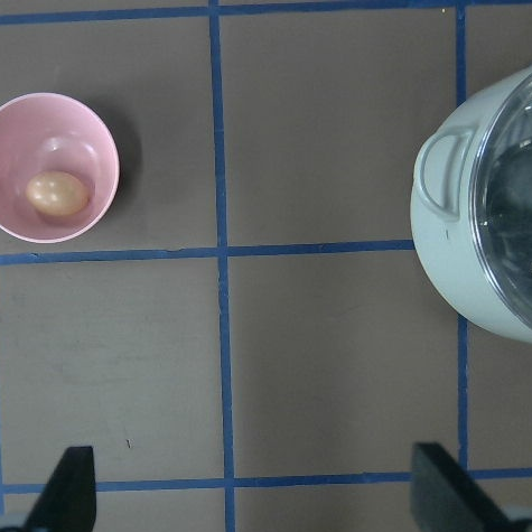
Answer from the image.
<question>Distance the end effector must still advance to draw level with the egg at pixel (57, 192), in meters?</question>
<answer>0.337 meters</answer>
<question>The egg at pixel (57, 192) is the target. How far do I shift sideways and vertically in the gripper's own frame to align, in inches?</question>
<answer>6.1 inches to the left and 3.8 inches up</answer>
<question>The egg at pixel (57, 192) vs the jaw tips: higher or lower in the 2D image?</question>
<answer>higher</answer>
